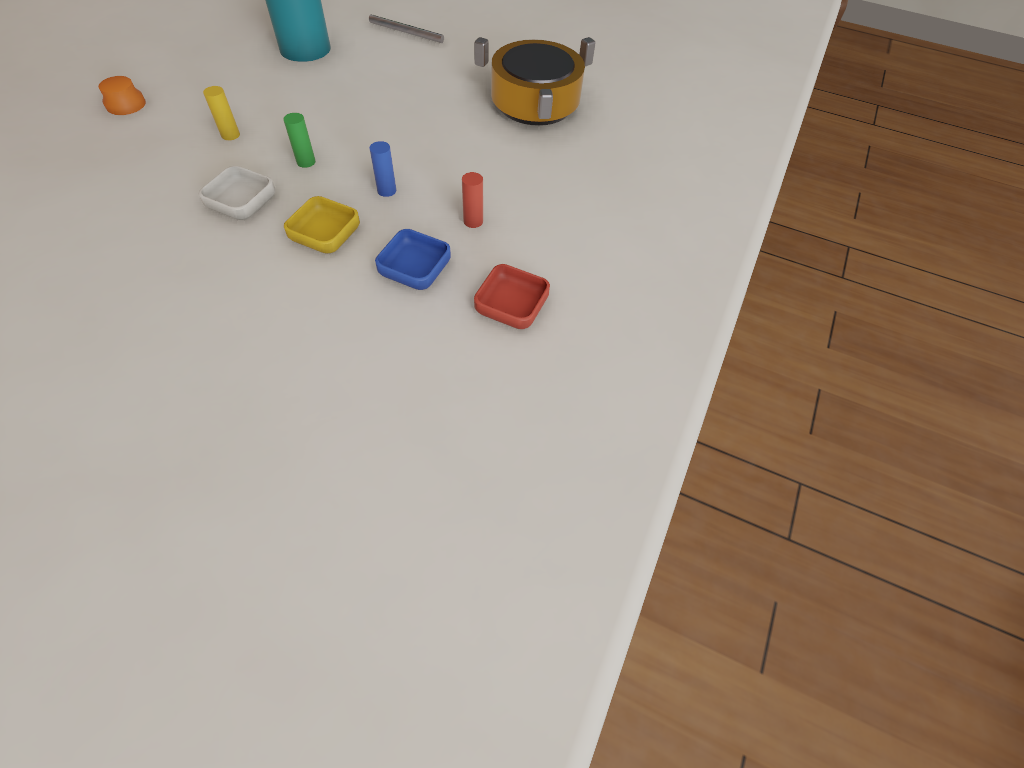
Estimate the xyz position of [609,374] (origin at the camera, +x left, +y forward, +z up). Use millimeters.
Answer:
(-81, 486, 8)

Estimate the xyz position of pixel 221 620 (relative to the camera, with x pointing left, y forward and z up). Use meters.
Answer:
(0.183, 0.368, -0.149)

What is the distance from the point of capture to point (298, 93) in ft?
2.28

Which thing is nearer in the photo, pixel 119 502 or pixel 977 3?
pixel 119 502

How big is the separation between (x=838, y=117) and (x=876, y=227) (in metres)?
0.59

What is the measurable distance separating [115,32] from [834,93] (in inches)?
91.81

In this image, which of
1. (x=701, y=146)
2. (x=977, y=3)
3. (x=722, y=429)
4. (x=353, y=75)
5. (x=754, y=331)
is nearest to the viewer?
(x=701, y=146)

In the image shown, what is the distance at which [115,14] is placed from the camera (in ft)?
2.56

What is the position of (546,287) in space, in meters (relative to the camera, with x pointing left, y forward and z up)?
(-0.030, 0.516, 0.085)

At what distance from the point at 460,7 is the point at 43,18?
547 mm

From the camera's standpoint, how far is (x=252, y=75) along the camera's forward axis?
2.337 ft

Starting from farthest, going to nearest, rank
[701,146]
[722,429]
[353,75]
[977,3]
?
[977,3], [722,429], [353,75], [701,146]

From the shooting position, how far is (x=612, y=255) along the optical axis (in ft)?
1.85

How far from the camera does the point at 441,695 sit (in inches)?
13.78

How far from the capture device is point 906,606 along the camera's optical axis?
115.4 centimetres

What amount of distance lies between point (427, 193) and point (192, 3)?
521 mm

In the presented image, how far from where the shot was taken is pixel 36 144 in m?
0.62

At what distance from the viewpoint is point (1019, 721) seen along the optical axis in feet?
3.44

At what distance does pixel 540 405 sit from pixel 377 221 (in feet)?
0.85

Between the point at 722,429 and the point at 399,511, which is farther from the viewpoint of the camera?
the point at 722,429

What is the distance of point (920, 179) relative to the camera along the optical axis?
1.92 metres

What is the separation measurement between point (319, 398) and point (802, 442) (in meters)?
1.22

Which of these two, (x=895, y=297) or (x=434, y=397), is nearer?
(x=434, y=397)
